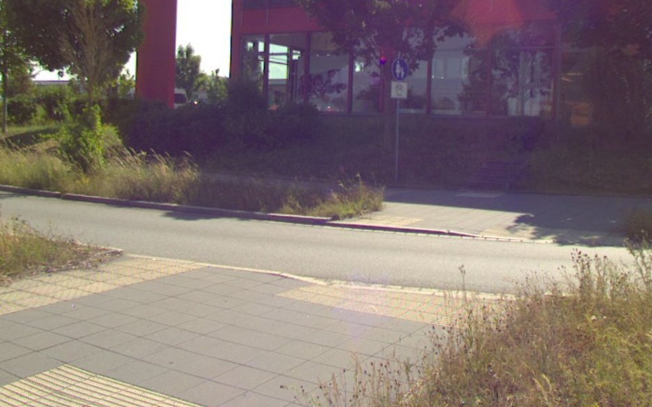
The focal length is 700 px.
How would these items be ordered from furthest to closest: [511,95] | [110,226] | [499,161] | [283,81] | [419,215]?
[283,81] > [511,95] > [499,161] > [419,215] > [110,226]

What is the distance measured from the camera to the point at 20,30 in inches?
946

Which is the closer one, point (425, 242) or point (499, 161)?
point (425, 242)

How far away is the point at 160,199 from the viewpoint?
13925mm

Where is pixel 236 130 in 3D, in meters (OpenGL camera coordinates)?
(-2.80, 2.25, -22.06)

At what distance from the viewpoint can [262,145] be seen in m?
22.7

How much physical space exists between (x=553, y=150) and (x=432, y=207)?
9.21 metres

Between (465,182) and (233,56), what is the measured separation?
17406 mm

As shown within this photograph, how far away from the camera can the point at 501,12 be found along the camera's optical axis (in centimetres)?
2468

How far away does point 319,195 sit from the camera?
12913mm

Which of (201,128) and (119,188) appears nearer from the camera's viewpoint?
(119,188)

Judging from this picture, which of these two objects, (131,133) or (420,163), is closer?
(420,163)

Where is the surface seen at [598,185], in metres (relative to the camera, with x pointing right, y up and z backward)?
(6.47, 0.42, -16.46)

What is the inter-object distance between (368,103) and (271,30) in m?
5.61

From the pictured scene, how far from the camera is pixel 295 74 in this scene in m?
33.2

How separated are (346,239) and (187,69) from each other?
48434 millimetres

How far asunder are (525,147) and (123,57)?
15153 millimetres

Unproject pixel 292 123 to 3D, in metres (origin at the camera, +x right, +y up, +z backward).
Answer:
(-1.06, 2.49, -22.35)

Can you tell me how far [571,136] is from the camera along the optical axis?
2088 cm

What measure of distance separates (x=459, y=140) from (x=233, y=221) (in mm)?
11834

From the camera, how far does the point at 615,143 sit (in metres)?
20.5

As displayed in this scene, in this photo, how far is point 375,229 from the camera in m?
11.2

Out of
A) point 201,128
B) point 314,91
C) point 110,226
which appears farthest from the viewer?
point 314,91
